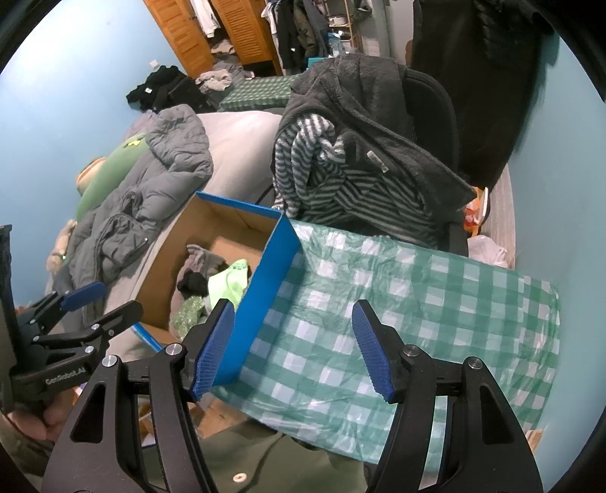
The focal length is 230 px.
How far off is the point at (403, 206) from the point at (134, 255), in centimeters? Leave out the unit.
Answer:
108.3
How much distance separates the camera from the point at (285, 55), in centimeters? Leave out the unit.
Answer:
158.6
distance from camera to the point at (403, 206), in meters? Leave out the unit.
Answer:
0.539
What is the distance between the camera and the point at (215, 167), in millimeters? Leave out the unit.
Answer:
1047
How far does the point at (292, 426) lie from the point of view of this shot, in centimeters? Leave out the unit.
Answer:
30.7
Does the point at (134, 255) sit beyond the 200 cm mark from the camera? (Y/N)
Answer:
N
